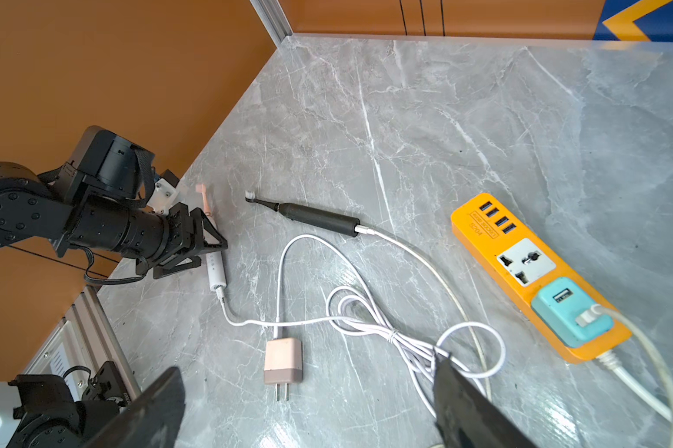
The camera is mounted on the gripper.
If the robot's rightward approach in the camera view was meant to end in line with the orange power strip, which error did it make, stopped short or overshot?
stopped short
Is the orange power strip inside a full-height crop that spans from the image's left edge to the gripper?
no
